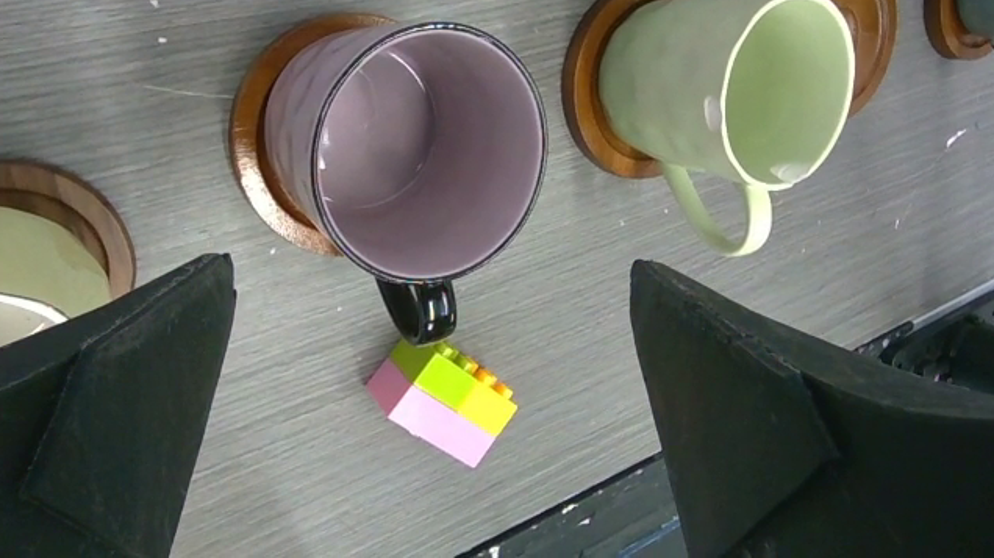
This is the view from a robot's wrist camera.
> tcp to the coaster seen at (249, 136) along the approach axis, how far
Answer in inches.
5 in
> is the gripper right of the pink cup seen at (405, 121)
Yes
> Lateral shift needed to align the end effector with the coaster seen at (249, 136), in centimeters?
Left: 8 cm
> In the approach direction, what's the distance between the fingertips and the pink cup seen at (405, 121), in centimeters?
14 cm
